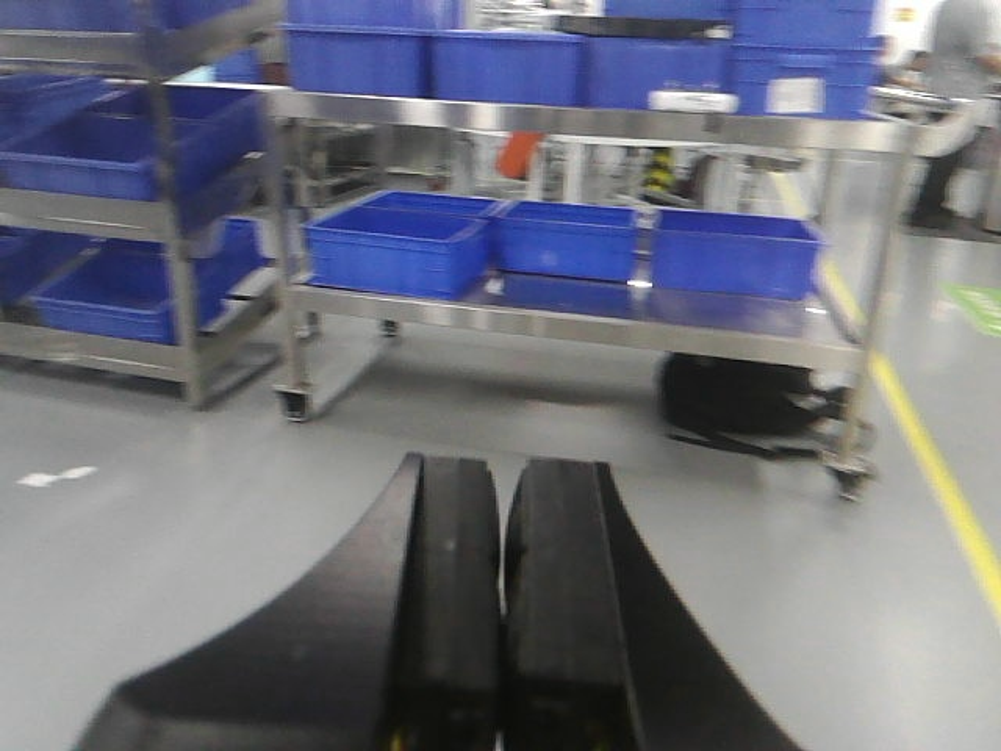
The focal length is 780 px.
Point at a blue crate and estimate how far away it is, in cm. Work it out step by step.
Pixel: (739, 254)
Edges: (654, 247), (815, 261)
Apparent span = sqrt((815 - 654)^2 + (261 - 247)^2) = 162 px
Actual span: about 41.3 cm
Distance from the camera = focal length * actual span / apparent span = 780 * 41.3 / 162 = 198.9 cm
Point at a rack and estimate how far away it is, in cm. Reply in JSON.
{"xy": [154, 53], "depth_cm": 180.8}
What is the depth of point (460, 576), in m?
0.090
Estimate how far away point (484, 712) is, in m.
0.076
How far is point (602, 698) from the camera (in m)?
0.070
